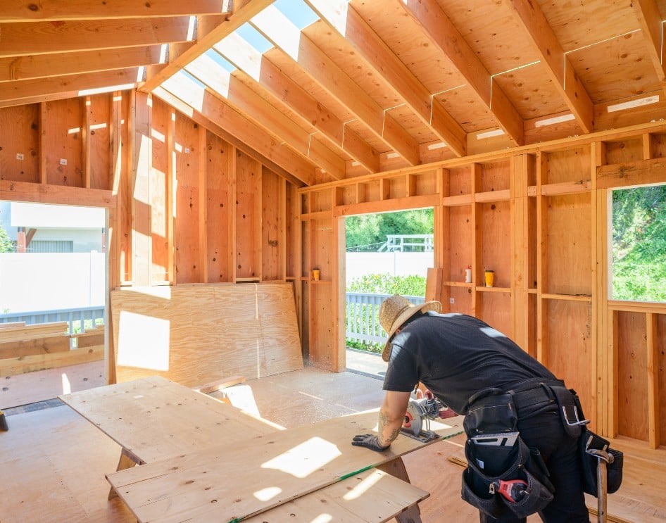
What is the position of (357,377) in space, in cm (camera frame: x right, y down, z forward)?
(36, 169, 627)

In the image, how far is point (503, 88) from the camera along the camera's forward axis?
424 centimetres

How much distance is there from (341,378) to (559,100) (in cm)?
439

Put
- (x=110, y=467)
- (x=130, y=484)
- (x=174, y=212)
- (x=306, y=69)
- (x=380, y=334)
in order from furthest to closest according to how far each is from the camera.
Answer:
(x=380, y=334) → (x=174, y=212) → (x=306, y=69) → (x=110, y=467) → (x=130, y=484)

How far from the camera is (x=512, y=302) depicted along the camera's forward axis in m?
4.52

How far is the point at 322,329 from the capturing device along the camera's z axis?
22.6ft

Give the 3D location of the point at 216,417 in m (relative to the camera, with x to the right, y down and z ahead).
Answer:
(-0.79, 1.06, 2.90)

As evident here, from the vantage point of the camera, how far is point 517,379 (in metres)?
1.82

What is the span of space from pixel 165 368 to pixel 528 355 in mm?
4736

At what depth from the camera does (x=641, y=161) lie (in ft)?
12.1

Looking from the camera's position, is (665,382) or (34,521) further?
(665,382)

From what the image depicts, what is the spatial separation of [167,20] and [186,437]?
351cm

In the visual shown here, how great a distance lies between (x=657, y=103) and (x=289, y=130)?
398 centimetres

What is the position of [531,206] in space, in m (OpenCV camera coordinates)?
(2.06, -0.57, 4.46)

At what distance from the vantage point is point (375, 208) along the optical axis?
5922 mm

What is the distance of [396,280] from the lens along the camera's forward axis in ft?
35.6

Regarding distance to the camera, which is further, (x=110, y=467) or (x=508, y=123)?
(x=508, y=123)

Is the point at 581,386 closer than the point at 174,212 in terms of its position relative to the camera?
Yes

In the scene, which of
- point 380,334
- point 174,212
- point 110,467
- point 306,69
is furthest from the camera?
point 380,334

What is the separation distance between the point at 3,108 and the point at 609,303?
6.41 m

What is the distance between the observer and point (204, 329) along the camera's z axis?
5.96 m

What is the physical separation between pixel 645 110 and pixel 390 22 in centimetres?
236

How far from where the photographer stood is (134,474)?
196cm
